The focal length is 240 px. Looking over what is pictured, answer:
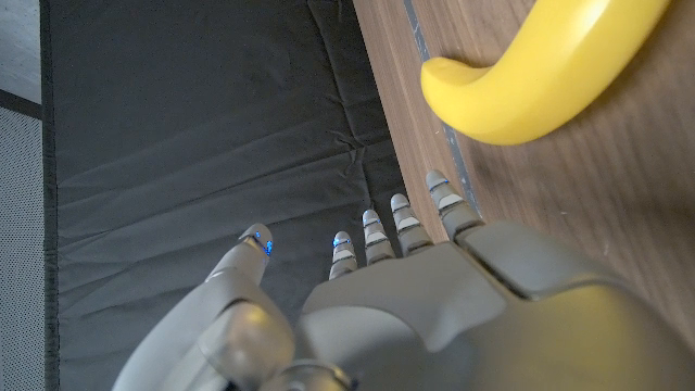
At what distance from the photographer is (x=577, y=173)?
113mm

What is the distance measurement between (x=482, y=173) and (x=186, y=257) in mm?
593

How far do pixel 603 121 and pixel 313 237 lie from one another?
47.1 centimetres

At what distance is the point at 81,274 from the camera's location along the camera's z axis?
555mm

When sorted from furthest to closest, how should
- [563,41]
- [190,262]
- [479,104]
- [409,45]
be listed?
[190,262]
[409,45]
[479,104]
[563,41]

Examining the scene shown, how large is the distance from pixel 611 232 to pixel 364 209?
0.427m

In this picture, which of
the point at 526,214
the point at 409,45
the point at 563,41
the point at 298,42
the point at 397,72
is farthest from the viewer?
the point at 298,42

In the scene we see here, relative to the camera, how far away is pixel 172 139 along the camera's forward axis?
59.1cm

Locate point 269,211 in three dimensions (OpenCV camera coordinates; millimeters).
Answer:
(-162, 19, 541)

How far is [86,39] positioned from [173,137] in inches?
15.69

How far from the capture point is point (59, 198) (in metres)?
0.595

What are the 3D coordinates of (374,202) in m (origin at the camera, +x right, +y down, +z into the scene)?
(0.069, 0.001, 0.526)

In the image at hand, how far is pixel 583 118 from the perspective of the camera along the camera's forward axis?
0.104 m

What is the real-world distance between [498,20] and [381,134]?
16.35 inches

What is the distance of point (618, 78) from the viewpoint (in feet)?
0.289

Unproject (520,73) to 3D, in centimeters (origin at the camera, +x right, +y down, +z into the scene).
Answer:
(6.9, -4.6, 9.4)

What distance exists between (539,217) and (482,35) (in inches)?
4.33

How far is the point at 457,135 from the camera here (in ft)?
0.715

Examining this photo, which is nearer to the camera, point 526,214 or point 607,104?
point 607,104

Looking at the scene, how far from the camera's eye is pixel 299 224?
0.532 meters

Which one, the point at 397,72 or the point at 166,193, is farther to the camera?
the point at 166,193

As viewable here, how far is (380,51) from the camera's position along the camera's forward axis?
16.09 inches

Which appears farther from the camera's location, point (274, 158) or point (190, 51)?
point (190, 51)
